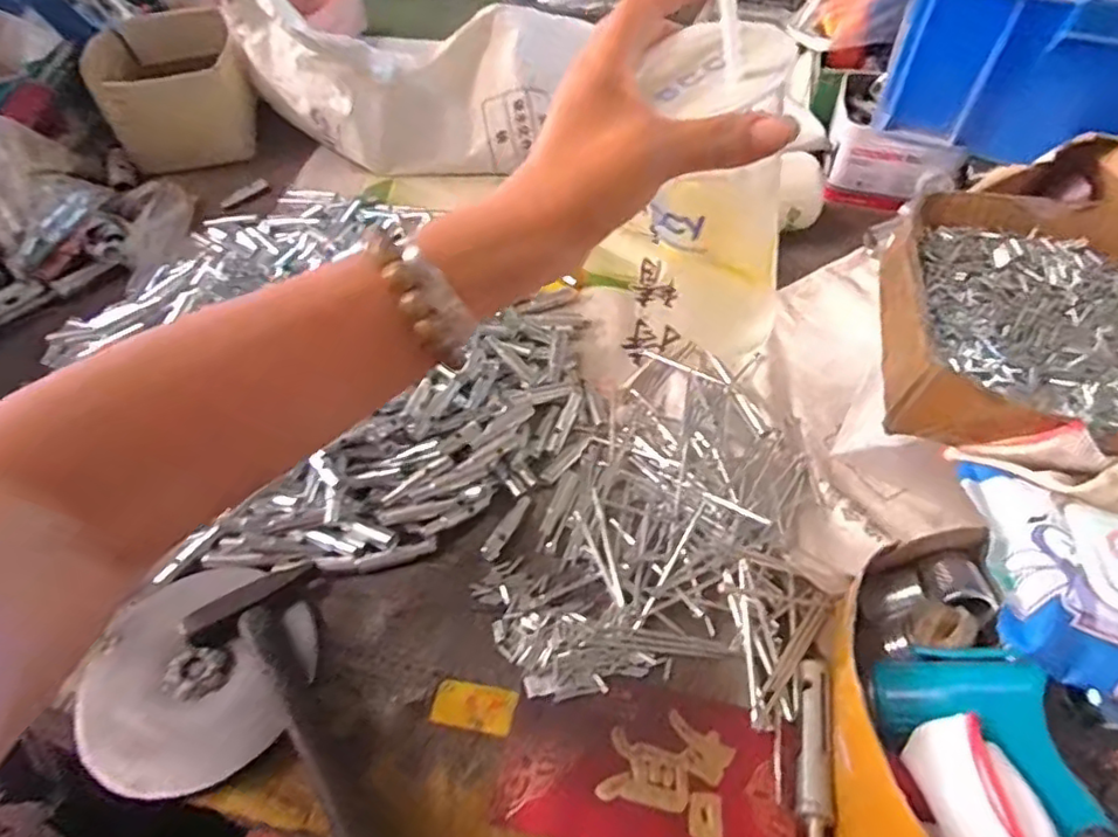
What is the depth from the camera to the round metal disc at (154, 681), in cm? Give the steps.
Edge pixels: (78, 675), (314, 673)
Actual size across the line of sight ≈ 13.5 cm
Size in the image = √((314 - 78)² + (675 - 673)²) = 236 px
Focal length ≈ 680 px
Depth = focal length × actual size / size in the image = 680 × 13.5 / 236 = 38.9 cm
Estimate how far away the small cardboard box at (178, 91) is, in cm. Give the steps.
Edge pixels: (87, 90), (254, 90)
Actual size across the line of sight ≈ 18.7 cm
Size in the image = 254 - 87 = 167 px
Depth = focal length × actual size / size in the image = 680 × 18.7 / 167 = 76.1 cm
